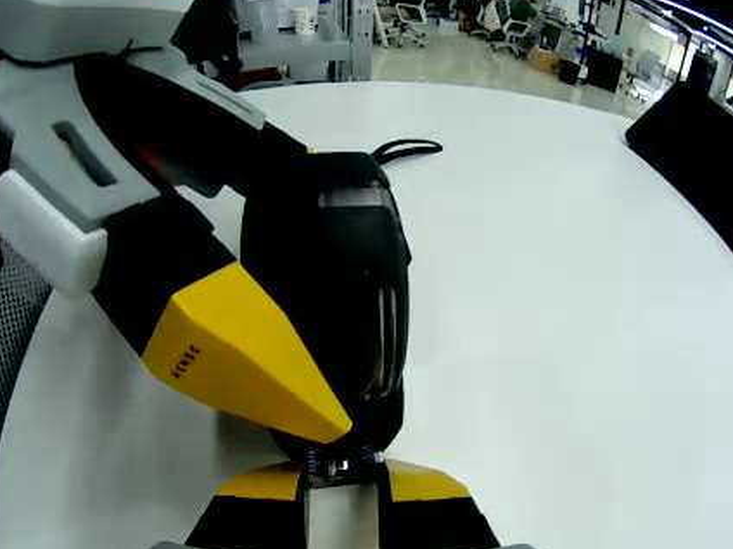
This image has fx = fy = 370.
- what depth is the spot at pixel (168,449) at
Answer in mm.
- The spot at pixel (168,449) sits about 116 mm away.
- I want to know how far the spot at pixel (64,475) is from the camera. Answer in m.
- 0.097 m.
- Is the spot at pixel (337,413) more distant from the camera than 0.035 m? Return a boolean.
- true
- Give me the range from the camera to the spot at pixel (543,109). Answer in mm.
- The camera is 409 mm from the spot at pixel (543,109).
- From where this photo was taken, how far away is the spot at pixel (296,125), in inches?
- About 12.3 in from the camera.
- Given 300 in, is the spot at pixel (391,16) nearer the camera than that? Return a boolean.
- true
